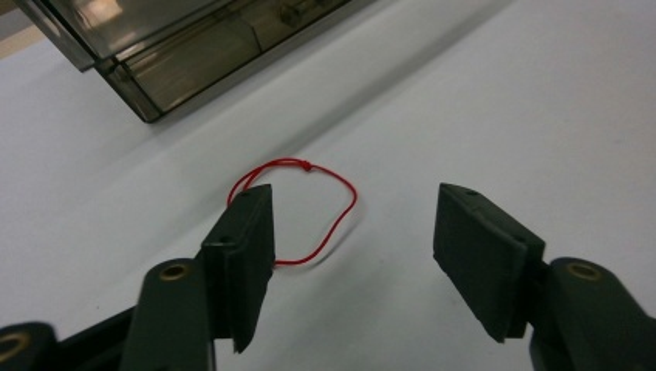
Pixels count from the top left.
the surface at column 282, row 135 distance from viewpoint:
7 in
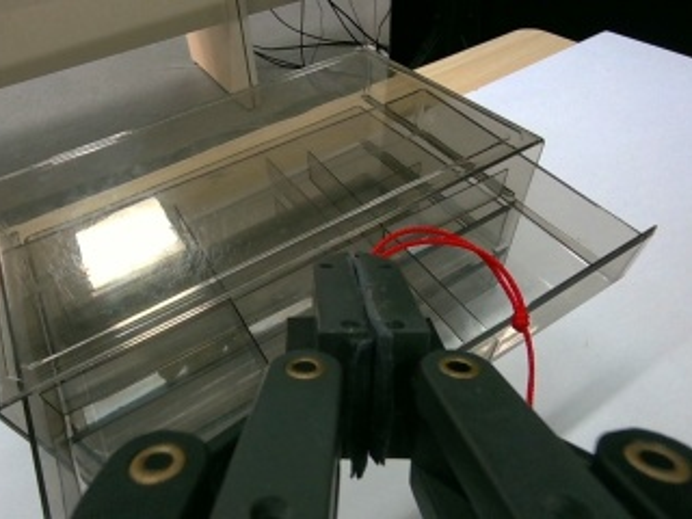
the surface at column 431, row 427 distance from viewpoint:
3 in
